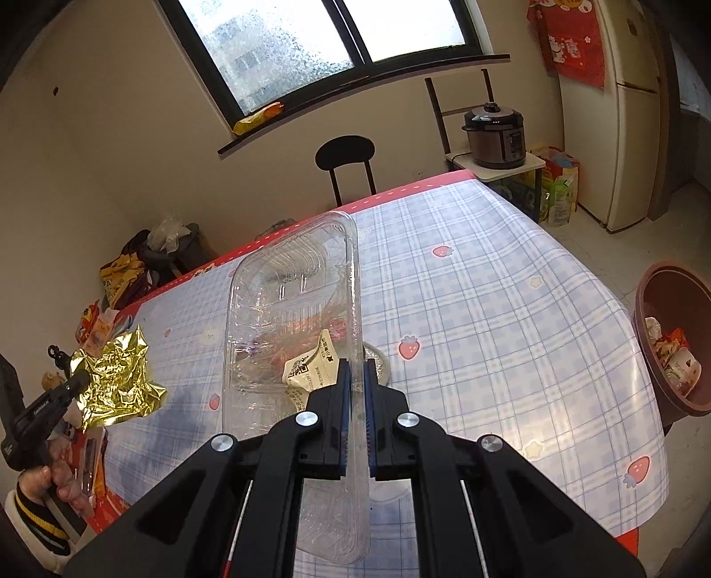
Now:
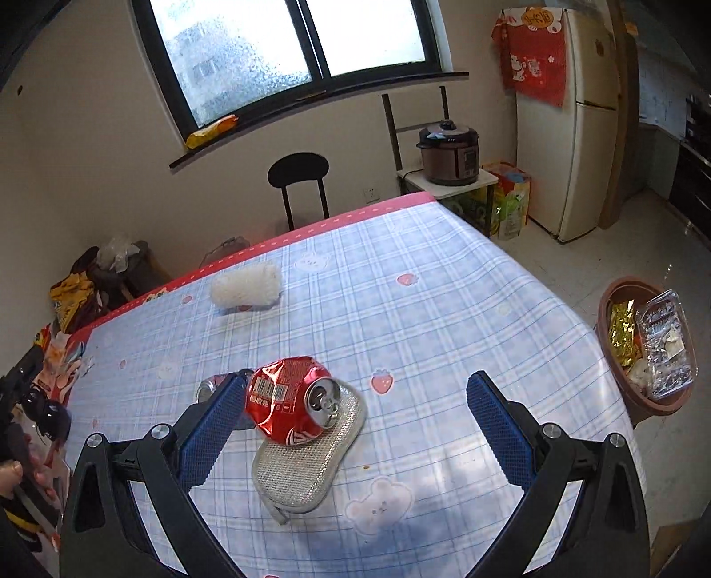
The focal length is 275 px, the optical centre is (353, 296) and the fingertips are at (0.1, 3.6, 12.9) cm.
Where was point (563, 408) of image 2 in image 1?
[589, 389]
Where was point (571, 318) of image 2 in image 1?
[603, 293]
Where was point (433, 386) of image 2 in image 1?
[459, 354]
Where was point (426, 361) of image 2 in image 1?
[454, 330]
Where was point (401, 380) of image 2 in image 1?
[428, 347]
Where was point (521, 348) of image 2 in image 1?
[550, 322]
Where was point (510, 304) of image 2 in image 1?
[542, 277]
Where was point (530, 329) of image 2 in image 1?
[560, 302]
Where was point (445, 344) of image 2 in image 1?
[475, 314]
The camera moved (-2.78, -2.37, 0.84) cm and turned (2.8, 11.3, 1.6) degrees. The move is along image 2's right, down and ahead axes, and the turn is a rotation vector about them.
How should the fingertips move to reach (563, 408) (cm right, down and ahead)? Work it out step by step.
Match in image 1: (589, 389)
Lens distortion: too large to triangulate
Estimated depth ≈ 19.8 cm
Right of the camera ≈ 21.2 cm
Down from the camera ≈ 11.3 cm
Offset = (right, down, depth) − fingertips = (21.2, 11.3, 19.8) − (0.1, 3.6, 12.9) = (21.1, 7.7, 6.9) cm
If I closed now, would that point be between the fingertips? no
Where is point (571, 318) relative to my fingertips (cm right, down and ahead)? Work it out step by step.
Match in image 1: (603, 293)
Lens distortion: too large to triangulate
Estimated depth ≈ 23.8 cm
Right of the camera ≈ 24.7 cm
Down from the camera ≈ 2.5 cm
Offset = (right, down, depth) − fingertips = (24.7, 2.5, 23.8) − (0.1, 3.6, 12.9) = (24.6, -1.1, 10.9) cm
If I closed now, would that point be between the fingertips? no
